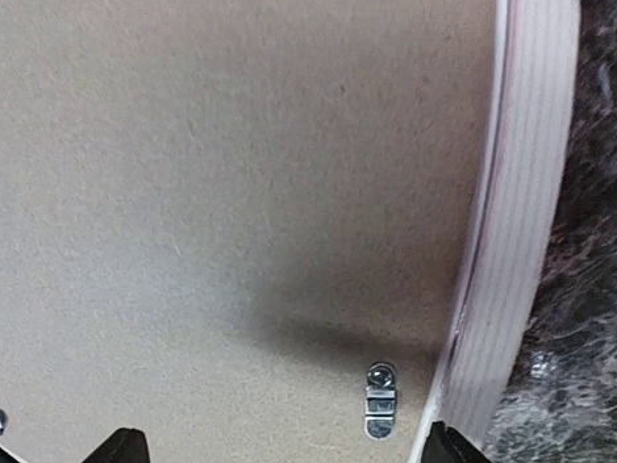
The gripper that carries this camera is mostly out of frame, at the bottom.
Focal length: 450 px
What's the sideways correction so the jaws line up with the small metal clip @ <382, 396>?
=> 2.7 centimetres right
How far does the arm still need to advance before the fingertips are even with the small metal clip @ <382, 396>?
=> 2.5 centimetres
